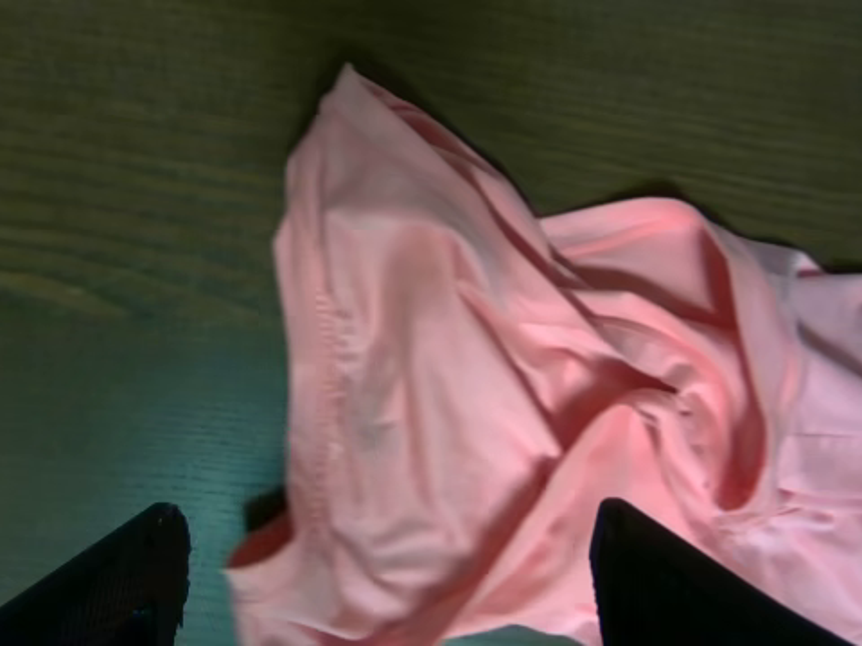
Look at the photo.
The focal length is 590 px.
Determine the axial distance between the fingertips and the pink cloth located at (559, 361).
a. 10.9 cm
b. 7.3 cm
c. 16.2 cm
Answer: c
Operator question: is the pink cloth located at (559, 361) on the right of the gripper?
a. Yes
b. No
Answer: a
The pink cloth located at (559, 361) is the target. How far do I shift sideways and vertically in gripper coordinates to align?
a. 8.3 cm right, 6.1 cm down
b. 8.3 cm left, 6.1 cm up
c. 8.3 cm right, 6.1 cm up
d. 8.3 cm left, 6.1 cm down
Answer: a
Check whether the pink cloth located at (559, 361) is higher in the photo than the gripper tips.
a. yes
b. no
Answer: a
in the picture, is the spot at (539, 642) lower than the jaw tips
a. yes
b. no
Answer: a
